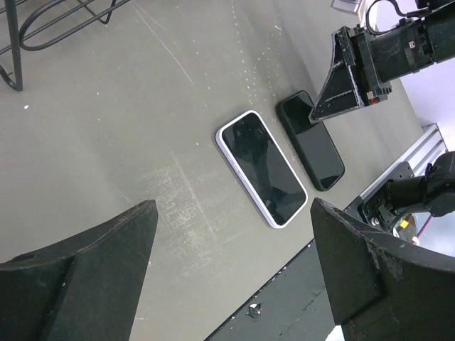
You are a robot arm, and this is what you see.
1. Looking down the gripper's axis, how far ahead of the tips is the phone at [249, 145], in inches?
6.8 in or so.
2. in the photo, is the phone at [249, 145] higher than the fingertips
Yes.
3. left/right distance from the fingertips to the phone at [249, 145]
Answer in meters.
Roughly 0.020 m right for the phone at [249, 145].
